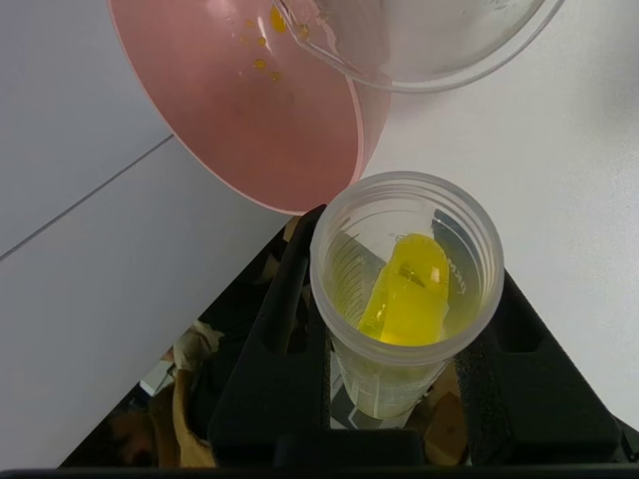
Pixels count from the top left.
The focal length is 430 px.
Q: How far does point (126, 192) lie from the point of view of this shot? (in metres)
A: 0.40
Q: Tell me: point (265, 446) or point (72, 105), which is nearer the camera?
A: point (265, 446)
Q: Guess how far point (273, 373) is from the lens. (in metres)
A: 0.08
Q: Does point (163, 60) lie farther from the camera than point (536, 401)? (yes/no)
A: yes
